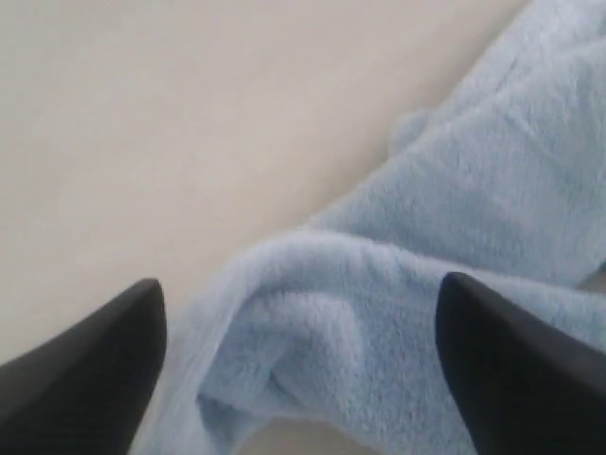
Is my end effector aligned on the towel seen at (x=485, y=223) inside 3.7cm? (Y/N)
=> N
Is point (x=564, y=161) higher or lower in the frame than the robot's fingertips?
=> higher
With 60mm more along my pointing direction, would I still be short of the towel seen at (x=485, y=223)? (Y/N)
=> Y
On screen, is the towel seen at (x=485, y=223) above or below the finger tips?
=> above
